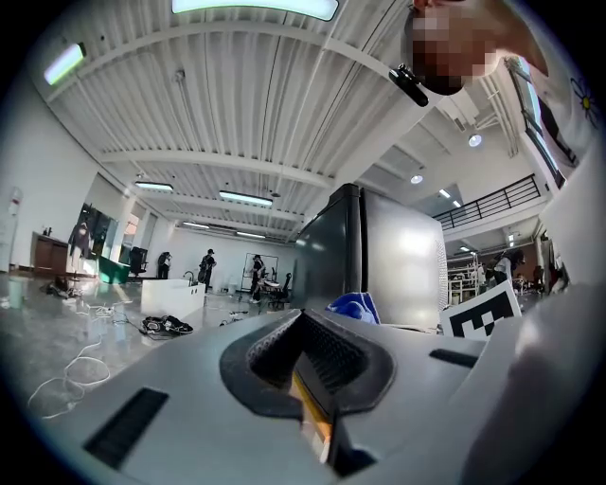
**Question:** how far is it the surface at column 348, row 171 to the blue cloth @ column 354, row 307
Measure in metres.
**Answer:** 2.49 m

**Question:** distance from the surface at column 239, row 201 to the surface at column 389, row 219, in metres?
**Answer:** 4.24 m

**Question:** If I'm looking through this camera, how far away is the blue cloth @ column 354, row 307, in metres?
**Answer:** 0.17 m

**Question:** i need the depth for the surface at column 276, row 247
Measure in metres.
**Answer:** 5.16 m

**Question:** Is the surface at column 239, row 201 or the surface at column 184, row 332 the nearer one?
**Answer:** the surface at column 184, row 332

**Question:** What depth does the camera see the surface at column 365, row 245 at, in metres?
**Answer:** 0.25 m

